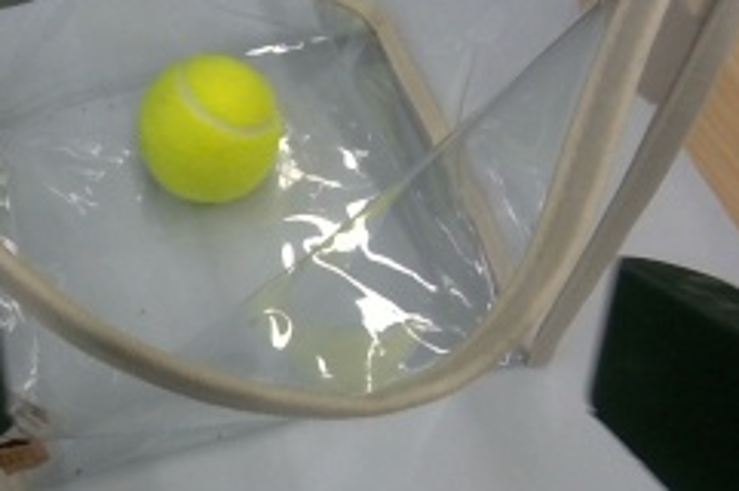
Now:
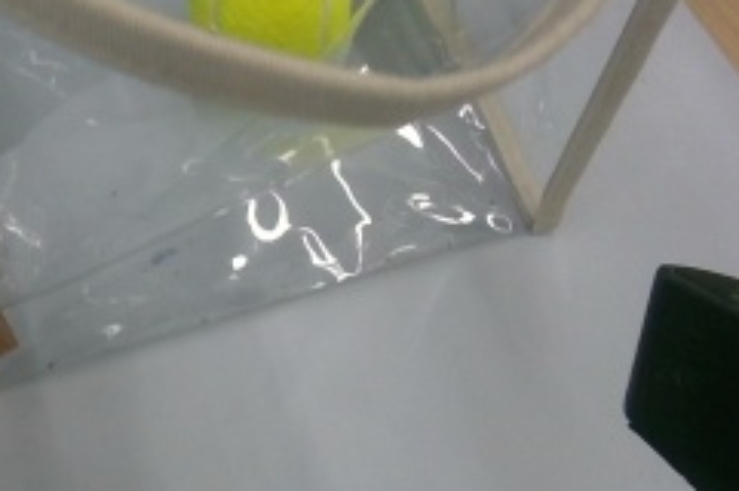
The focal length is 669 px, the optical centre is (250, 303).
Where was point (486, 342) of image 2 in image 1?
[480, 468]
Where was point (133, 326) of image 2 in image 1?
[155, 439]
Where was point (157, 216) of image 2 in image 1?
[181, 333]
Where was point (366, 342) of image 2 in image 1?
[368, 463]
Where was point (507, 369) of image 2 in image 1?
out of view
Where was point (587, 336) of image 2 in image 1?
[577, 466]
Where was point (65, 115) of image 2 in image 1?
[101, 232]
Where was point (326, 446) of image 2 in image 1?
out of view
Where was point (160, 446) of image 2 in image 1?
out of view
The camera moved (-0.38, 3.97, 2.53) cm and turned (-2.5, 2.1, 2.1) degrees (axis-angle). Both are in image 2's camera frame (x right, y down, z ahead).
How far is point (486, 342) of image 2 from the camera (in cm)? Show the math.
Match in image 1: (480, 468)
Lens distortion: small
With the camera's turn undone = (480, 468) rotated by (2.5, -2.1, -2.1) degrees = (456, 428)
Shift in y = 428 - 342 = 86 px
Pixels from centre = 428 - 303 = 125 px
Depth = (focal length × move down - pixels from centre × move ahead) / shift = (669 × 3.97 - 125 × 2.53) / 86 = (2655.93 - 316.25) / 86 = 2339.68 / 86 = 27.2 cm
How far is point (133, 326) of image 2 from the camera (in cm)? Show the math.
Match in image 1: (155, 439)
Lens distortion: small
With the camera's turn undone = (155, 439) rotated by (2.5, -2.1, -2.1) degrees = (135, 413)
Shift in y = 413 - 326 = 87 px
Pixels from centre = 413 - 303 = 110 px
Depth = (focal length × move down - pixels from centre × move ahead) / shift = (669 × 3.97 - 110 × 2.53) / 87 = (2655.93 - 278.3) / 87 = 2377.63 / 87 = 27.3 cm
